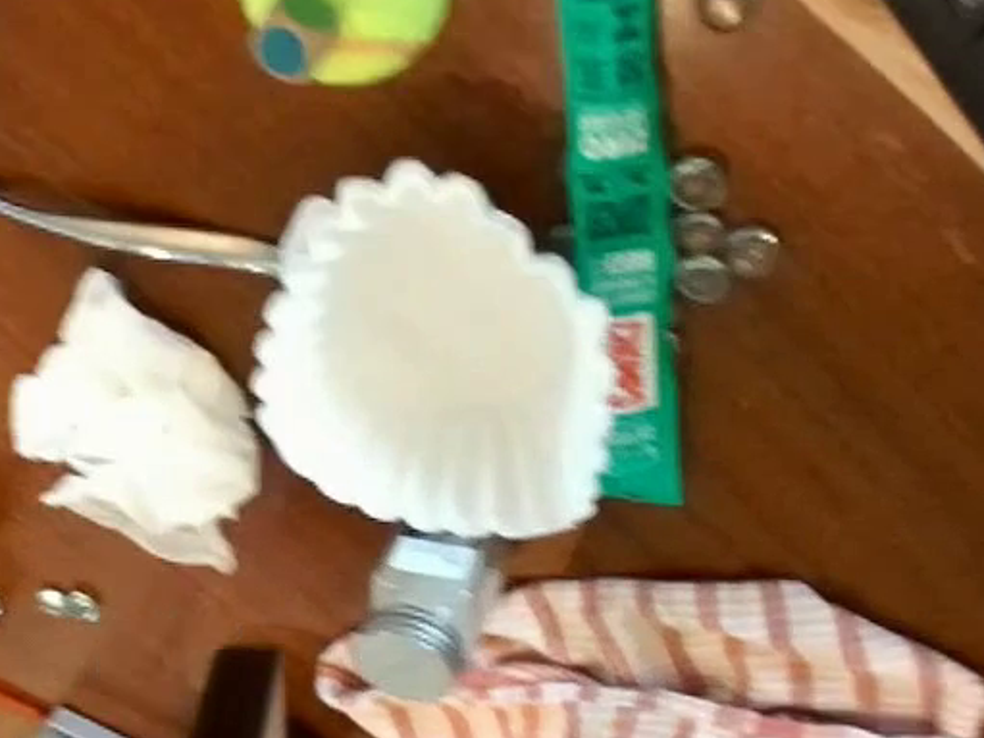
The physical width of the white scalloped bowl comes out to 0.126 meters.
The estimated depth of the white scalloped bowl from the camera is 0.577 meters.
